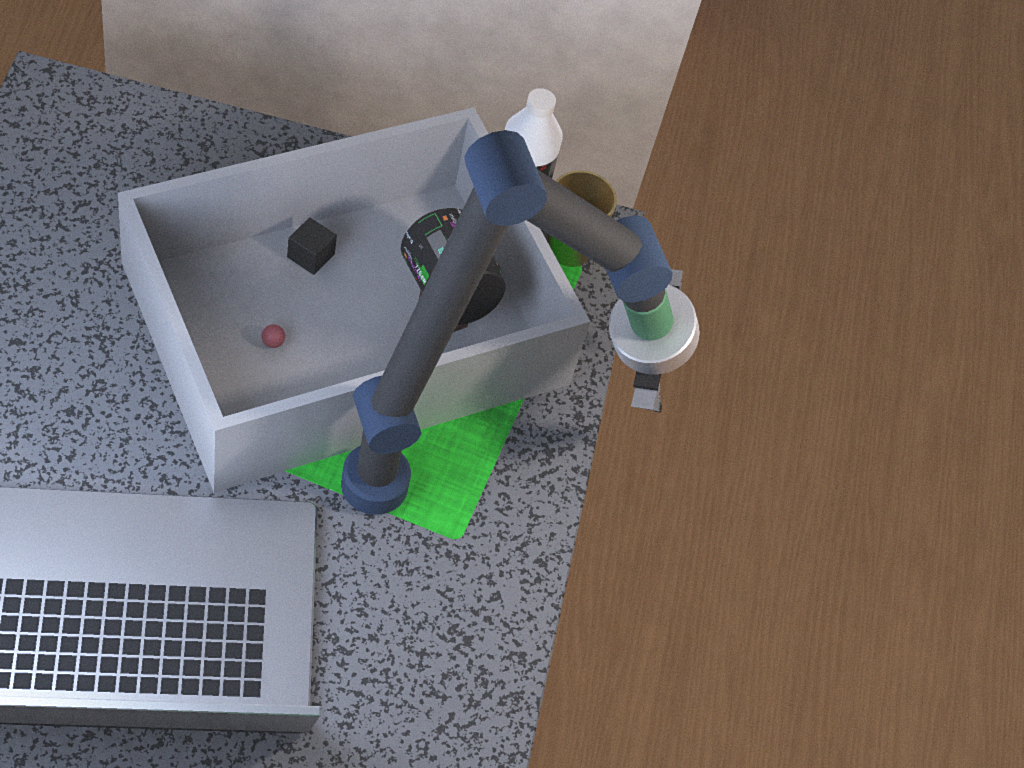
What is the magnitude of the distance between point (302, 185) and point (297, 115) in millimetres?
612

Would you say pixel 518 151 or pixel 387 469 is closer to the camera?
pixel 518 151

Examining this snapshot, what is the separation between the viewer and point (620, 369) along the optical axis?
2766 millimetres

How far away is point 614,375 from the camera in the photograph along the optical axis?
2.758 m

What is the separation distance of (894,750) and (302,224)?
1.157 metres

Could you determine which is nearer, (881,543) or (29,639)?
(29,639)

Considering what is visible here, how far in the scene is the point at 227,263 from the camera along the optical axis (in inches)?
76.45

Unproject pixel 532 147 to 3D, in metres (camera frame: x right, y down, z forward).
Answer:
(0.022, -0.254, 1.923)

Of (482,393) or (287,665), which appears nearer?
(287,665)

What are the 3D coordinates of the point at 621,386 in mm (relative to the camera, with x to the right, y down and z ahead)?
(168, 4, 2749)

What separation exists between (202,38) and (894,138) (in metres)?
1.290

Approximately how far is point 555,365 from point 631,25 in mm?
578

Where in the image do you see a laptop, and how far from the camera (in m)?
(156, 611), 1.700 m

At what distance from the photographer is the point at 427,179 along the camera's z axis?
2.015 metres

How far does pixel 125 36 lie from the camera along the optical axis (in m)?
2.450

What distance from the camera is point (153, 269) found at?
5.845ft

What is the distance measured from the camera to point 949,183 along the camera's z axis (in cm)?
308.0

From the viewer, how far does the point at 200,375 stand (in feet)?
5.653
